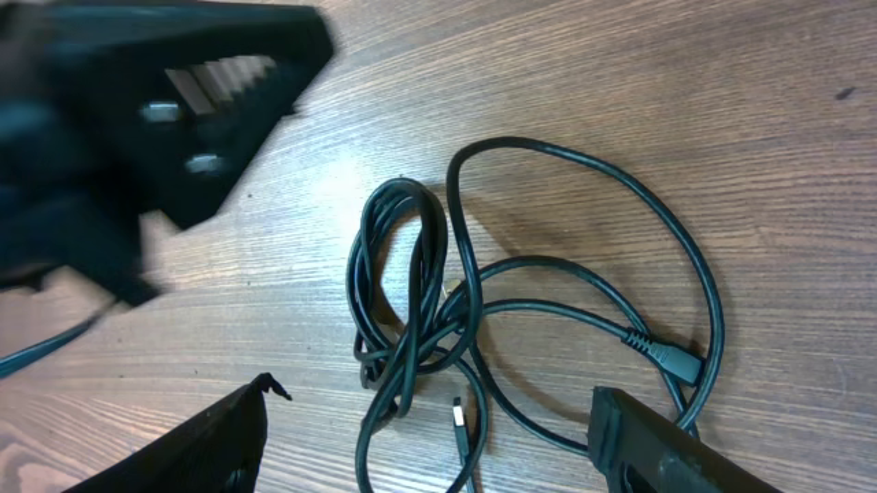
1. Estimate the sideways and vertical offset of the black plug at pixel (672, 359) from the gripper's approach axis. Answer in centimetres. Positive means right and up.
[+11.2, -6.4]
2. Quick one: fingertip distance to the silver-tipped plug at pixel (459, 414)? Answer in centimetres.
18.0
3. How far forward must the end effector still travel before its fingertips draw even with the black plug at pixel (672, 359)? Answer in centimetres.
9.6
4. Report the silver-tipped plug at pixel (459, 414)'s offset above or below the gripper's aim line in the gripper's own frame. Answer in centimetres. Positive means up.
-12.8
